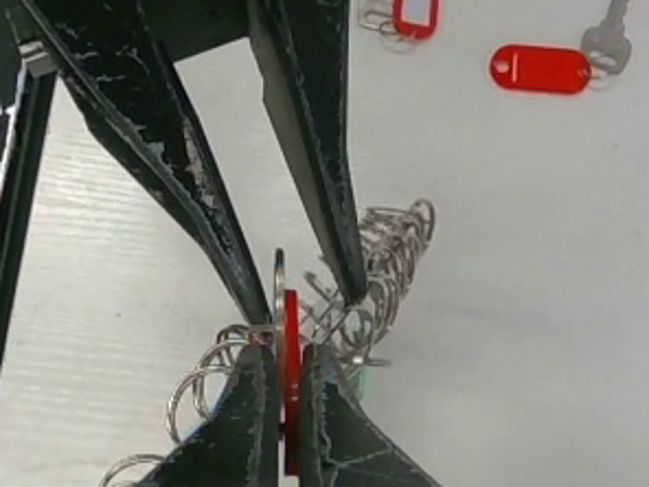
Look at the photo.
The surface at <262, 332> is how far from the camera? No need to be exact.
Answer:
8 in
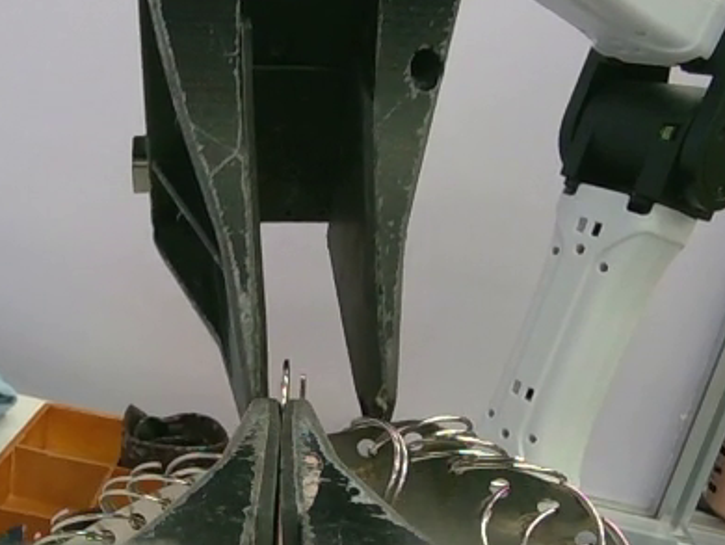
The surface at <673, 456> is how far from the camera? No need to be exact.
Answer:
31 in
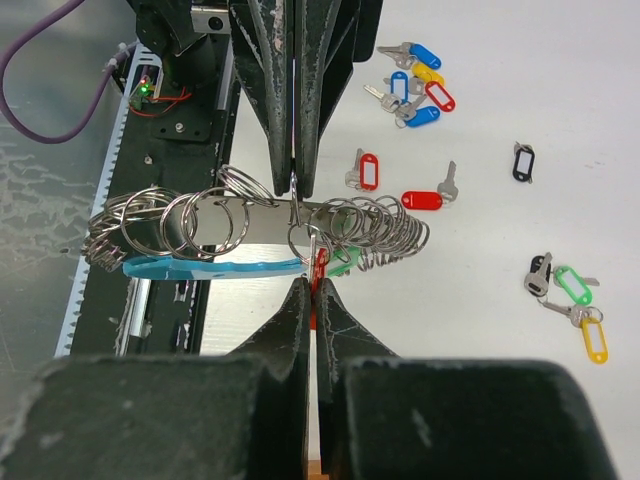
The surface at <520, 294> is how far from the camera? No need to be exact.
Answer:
17 in
